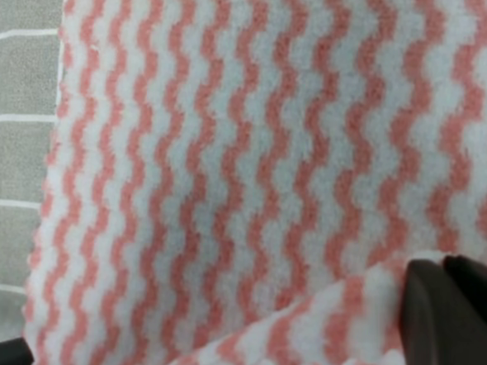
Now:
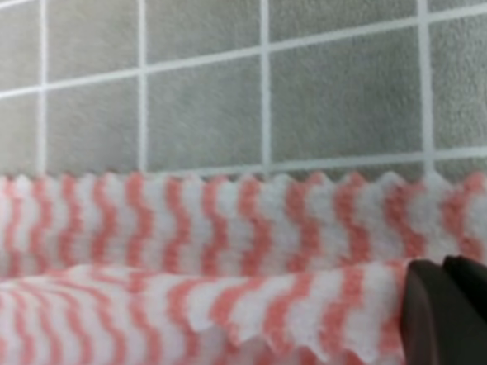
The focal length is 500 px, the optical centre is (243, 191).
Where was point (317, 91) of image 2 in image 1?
out of view
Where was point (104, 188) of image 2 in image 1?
out of view
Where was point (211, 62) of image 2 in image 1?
out of view
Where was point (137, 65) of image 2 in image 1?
out of view
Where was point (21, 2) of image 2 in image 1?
out of view
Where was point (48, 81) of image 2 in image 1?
out of view
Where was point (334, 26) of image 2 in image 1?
out of view
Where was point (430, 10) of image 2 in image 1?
out of view
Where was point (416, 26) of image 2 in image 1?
out of view
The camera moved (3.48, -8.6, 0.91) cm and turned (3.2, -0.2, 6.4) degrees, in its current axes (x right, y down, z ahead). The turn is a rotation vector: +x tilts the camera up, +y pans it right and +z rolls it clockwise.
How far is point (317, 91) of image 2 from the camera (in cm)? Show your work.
In image 1: out of view, so can't triangulate
Depth by eye: about 15.2 cm
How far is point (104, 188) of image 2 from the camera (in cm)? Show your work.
In image 1: out of view, so can't triangulate
Depth by eye: about 18.2 cm
